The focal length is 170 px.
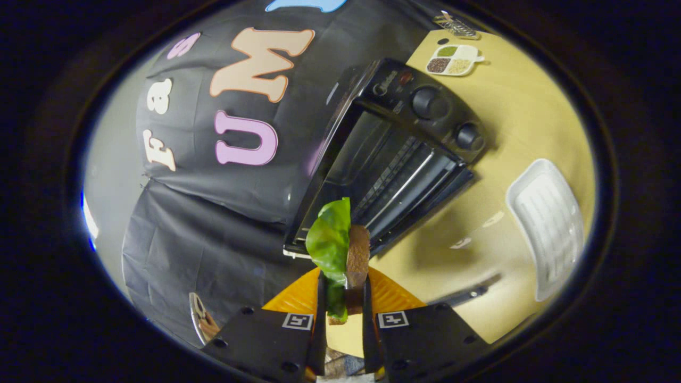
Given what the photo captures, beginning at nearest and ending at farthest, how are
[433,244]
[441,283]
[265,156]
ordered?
[441,283], [433,244], [265,156]

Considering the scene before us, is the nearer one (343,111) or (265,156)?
(343,111)

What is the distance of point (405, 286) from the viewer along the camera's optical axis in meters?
0.243

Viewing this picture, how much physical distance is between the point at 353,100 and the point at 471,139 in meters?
0.129

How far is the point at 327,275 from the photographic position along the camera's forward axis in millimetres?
109

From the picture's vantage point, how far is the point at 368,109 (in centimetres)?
12.9

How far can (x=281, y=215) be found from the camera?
0.939 meters

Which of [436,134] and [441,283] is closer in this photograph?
[436,134]

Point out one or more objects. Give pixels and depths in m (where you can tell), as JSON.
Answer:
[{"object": "open toaster oven", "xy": [394, 154]}, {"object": "rack", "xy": [389, 174]}, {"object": "lowered door", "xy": [425, 197], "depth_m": 0.226}, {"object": "sandwich", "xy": [343, 250]}]

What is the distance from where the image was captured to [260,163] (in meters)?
0.712

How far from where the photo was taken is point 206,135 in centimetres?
54.0

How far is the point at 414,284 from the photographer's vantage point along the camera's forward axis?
22.8 centimetres

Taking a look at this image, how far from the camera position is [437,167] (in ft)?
0.667

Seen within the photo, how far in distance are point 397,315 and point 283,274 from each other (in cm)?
105.9

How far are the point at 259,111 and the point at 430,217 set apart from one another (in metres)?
0.656

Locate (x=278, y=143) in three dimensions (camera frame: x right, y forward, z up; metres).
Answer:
(-0.268, 0.641, 0.257)

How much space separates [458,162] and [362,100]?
0.482 ft

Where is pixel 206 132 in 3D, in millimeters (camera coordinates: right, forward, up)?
(-604, 530, 331)
